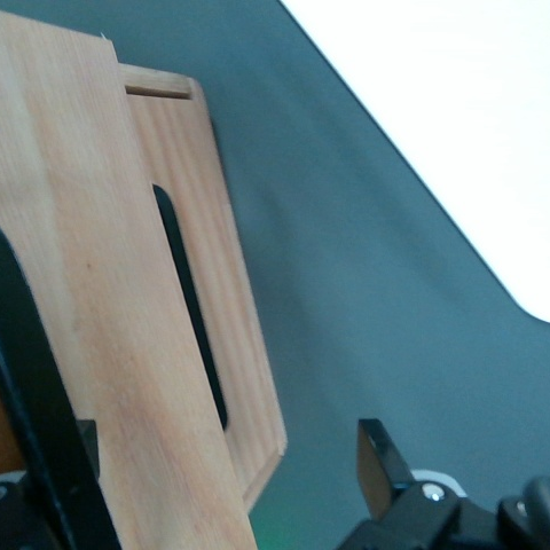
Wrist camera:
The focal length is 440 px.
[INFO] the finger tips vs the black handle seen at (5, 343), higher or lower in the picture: Lower
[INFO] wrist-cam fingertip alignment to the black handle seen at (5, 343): Left: 45 mm, up: 45 mm
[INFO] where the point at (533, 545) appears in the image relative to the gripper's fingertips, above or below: Below
